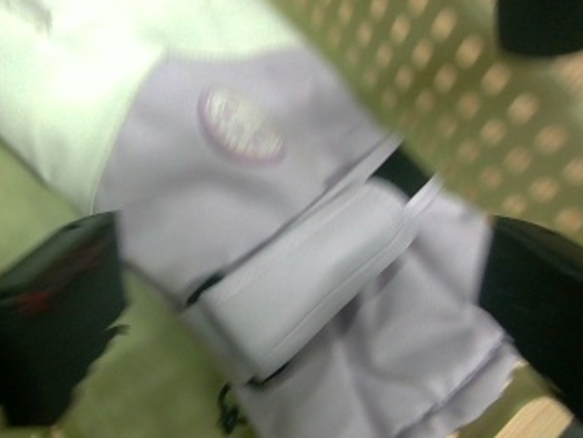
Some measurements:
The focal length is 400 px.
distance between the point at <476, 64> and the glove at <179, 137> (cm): 12.0
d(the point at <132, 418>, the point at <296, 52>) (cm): 15.0
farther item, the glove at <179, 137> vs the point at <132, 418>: point at <132, 418>
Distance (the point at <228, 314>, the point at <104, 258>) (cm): 3.2
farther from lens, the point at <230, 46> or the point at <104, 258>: point at <230, 46>
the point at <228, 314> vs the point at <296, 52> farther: point at <296, 52>
